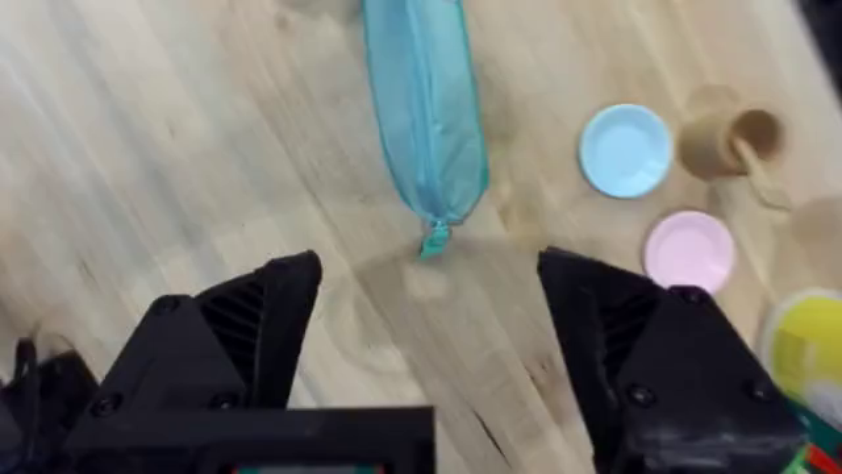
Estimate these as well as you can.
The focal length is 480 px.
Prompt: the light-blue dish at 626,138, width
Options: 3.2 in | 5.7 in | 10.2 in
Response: 3.2 in

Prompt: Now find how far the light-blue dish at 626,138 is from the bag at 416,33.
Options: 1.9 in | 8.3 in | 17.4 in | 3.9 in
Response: 8.3 in

